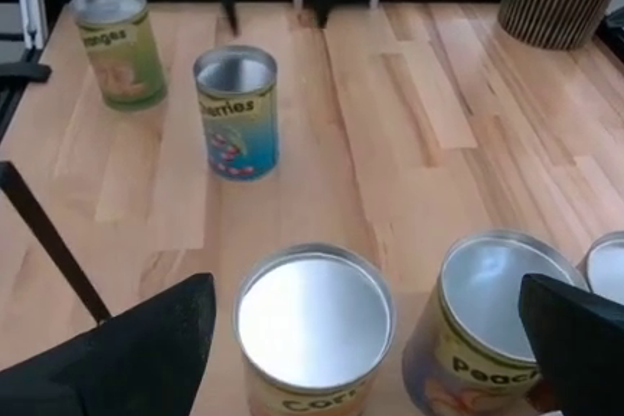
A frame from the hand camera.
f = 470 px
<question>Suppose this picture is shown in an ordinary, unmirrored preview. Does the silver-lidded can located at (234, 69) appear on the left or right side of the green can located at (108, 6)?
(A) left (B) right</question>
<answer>B</answer>
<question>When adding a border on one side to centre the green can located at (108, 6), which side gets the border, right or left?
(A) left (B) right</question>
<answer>A</answer>
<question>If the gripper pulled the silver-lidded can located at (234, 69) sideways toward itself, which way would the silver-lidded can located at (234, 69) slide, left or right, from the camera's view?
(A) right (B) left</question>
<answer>A</answer>
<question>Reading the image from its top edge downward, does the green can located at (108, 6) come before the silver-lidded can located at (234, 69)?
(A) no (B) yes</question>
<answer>B</answer>
